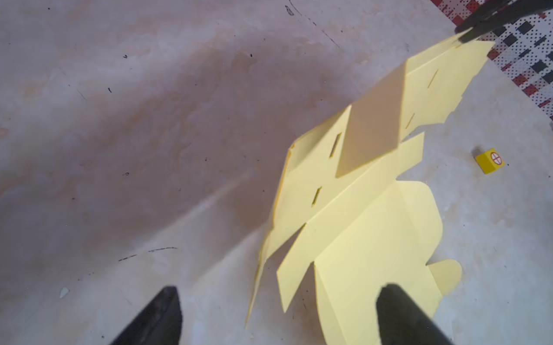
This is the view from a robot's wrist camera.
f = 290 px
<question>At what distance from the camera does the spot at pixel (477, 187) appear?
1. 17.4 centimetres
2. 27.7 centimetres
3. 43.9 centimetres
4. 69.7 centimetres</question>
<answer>3</answer>
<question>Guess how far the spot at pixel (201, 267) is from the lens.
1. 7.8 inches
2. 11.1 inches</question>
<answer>2</answer>
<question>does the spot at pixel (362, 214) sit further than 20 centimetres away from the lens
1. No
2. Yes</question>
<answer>2</answer>
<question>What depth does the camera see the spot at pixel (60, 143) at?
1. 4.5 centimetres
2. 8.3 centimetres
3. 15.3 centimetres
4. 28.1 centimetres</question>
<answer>4</answer>
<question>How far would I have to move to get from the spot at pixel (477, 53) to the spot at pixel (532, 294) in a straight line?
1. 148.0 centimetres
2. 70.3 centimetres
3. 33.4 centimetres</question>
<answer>3</answer>
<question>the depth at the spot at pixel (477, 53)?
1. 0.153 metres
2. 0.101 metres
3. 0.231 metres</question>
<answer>3</answer>
